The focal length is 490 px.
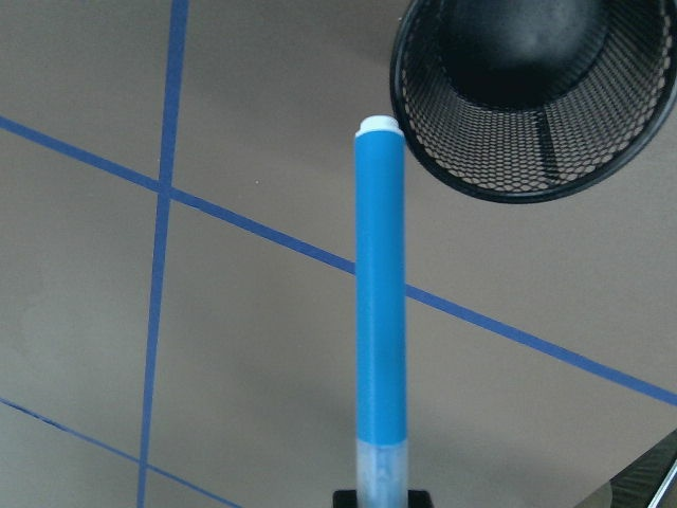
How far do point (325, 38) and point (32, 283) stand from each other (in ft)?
1.21

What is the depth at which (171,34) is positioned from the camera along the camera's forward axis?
0.29 metres

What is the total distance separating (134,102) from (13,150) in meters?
0.13

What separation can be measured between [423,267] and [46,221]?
311 mm

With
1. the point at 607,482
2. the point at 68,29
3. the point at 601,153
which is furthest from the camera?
the point at 607,482

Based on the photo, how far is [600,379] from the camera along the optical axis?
0.34 metres

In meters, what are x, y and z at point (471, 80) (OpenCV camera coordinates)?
(0.070, -0.090, 0.257)

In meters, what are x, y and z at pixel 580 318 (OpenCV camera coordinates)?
(0.159, 0.043, 0.320)

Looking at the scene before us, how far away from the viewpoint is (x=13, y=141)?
366mm

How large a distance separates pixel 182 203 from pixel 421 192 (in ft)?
0.57

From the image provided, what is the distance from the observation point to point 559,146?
20.1 cm

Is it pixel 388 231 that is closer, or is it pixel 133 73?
pixel 388 231

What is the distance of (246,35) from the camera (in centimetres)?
27.6

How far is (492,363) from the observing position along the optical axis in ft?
1.18

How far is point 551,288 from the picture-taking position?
0.31m

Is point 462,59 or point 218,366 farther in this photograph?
point 218,366

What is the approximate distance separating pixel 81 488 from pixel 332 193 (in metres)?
0.63

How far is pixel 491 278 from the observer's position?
12.65 inches

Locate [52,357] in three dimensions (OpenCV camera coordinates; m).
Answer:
(-0.305, 0.112, 0.518)

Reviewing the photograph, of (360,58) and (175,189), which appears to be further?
(175,189)

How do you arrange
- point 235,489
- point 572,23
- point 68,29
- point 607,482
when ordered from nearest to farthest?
point 572,23 → point 68,29 → point 607,482 → point 235,489

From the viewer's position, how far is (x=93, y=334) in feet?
1.56

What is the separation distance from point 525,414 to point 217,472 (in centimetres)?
35.8
